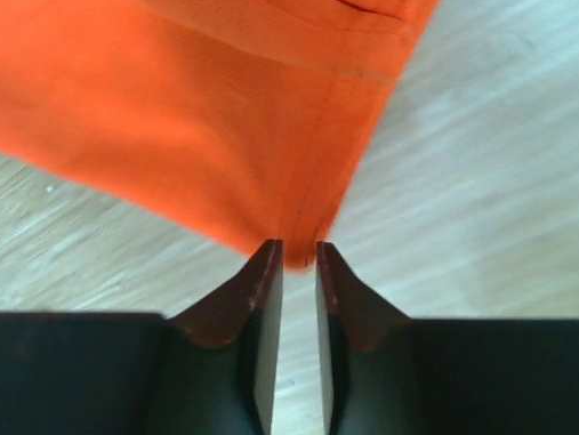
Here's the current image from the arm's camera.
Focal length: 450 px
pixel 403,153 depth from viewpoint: 16 cm
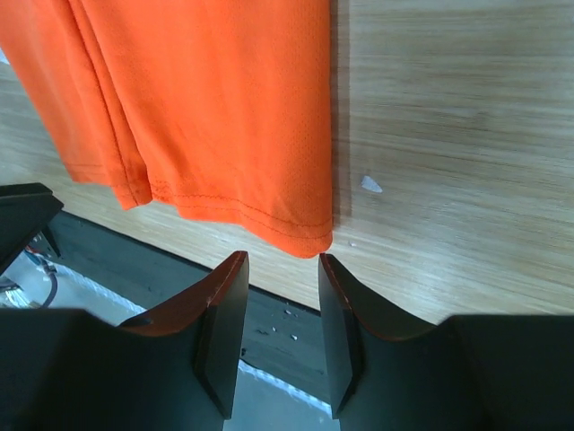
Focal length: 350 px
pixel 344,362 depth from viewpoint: 8 cm
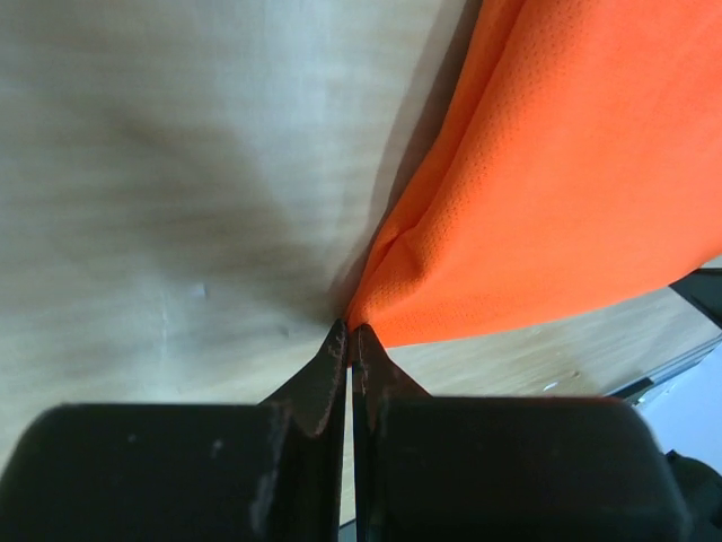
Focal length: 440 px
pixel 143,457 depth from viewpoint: 3 cm
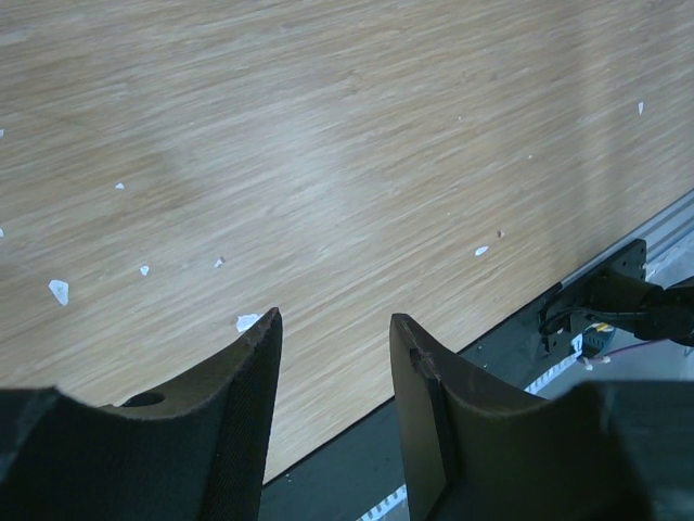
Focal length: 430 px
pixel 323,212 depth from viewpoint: 32 cm
